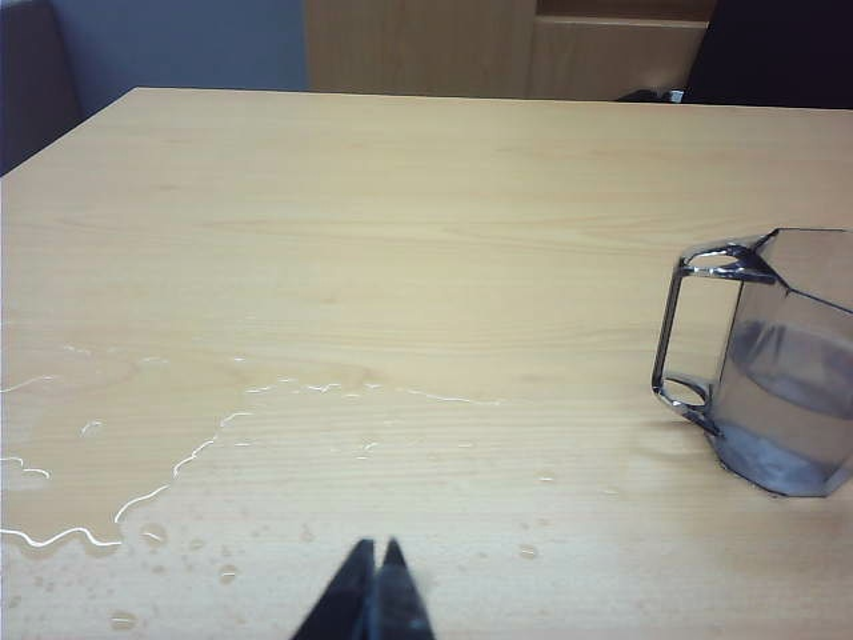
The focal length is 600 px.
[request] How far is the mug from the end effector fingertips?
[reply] About 21.5 centimetres.
